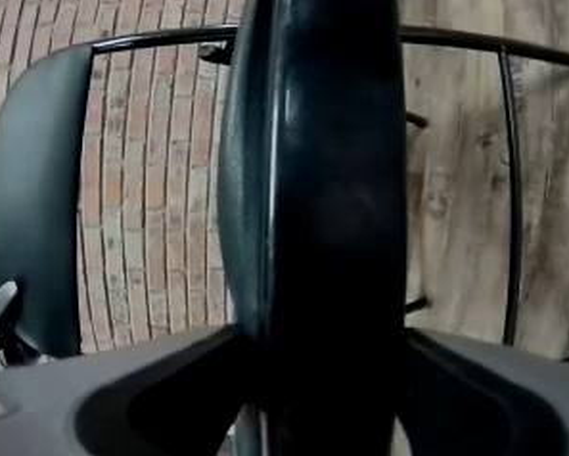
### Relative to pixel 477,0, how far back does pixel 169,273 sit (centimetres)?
~42.7 centimetres

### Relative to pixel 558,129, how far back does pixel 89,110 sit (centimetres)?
~34.3 centimetres

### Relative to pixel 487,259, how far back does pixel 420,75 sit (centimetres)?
~13.5 centimetres

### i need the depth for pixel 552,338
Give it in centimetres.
~33.7 centimetres

